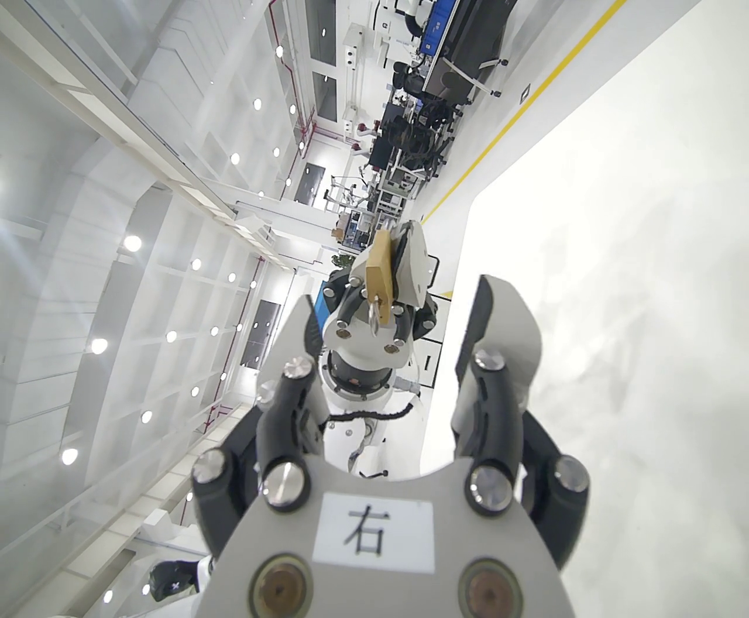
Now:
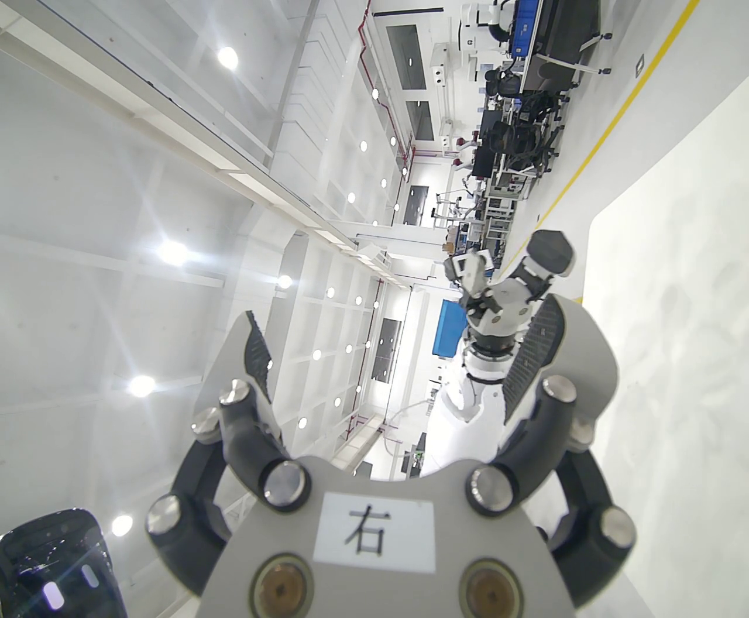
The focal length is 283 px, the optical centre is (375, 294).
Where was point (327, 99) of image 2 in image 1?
[220, 36]
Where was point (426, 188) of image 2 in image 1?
[322, 169]
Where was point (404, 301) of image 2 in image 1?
[285, 284]
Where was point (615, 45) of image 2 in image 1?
[508, 72]
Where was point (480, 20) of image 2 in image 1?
[398, 6]
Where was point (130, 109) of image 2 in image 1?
out of view
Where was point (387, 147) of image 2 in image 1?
[285, 114]
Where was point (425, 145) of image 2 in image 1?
[326, 124]
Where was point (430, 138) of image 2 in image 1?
[333, 119]
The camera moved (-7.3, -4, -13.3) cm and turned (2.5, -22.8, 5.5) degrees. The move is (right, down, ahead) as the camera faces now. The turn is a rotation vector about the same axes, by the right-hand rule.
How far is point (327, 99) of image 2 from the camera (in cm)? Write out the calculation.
In image 1: (220, 36)
Lens distortion: too large to triangulate
Depth ≈ 393.0 cm
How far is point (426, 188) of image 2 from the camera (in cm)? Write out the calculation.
In image 1: (322, 169)
Lens distortion: small
Corrected for the turn = (322, 169) rotated by (-2.5, 22.8, -5.5) degrees = (425, 184)
Shift in y = 184 − 188 = -4 px, too small to triangulate
Depth ≈ 592.9 cm
